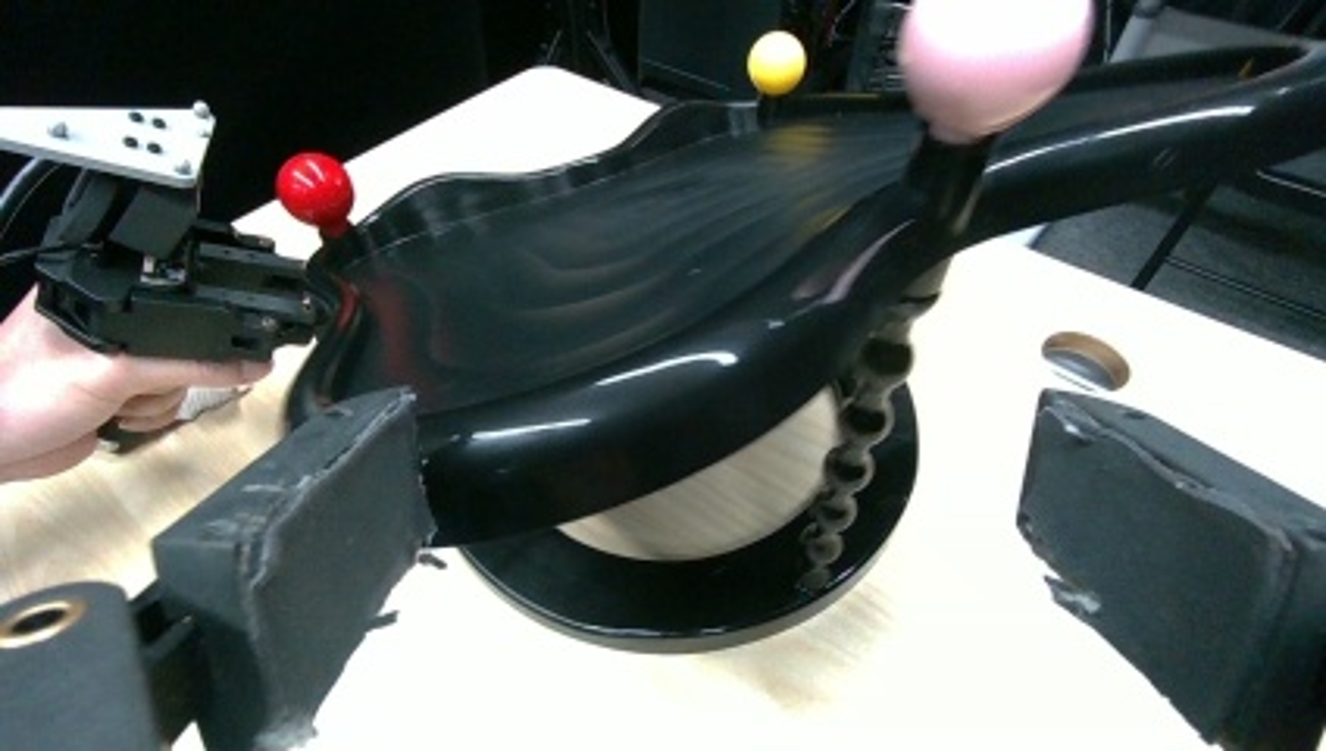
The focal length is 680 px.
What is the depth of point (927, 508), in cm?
34.4
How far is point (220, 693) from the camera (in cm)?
6.0
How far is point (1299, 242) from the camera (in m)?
1.450
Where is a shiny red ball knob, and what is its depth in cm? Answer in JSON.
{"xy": [314, 189], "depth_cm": 29.3}
